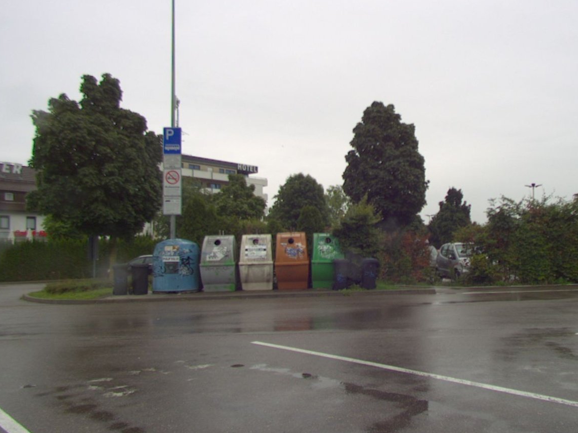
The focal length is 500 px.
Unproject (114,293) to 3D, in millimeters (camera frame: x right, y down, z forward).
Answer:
(-5127, 2239, 15527)

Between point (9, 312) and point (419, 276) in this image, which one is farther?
point (419, 276)

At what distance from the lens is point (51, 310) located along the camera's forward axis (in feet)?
45.0

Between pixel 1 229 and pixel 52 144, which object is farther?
pixel 1 229

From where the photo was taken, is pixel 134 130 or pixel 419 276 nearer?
pixel 419 276

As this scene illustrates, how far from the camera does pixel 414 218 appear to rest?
19322mm

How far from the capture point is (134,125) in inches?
768

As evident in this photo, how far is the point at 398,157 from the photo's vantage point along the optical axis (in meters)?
18.8

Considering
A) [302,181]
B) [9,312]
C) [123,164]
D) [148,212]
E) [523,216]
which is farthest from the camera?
[302,181]

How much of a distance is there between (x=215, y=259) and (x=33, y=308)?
4.94m

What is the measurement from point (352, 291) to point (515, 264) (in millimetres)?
5788

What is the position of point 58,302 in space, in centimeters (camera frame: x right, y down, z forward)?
(-648, 241, 1502)

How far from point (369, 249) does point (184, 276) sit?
18.3 feet

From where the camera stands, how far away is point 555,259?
1557 cm

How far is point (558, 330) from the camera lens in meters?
15.3

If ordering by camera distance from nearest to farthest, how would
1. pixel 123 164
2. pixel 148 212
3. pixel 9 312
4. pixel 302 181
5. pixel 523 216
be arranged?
pixel 9 312
pixel 523 216
pixel 123 164
pixel 148 212
pixel 302 181

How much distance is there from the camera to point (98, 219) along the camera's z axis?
1801 cm

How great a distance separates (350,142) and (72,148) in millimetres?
9963

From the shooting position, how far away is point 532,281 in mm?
15600

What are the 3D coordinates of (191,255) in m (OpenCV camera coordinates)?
(-2.91, 1.16, 15.65)

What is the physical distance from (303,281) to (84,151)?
8.63 meters

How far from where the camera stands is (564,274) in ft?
52.5

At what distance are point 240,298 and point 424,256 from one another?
8.35 m
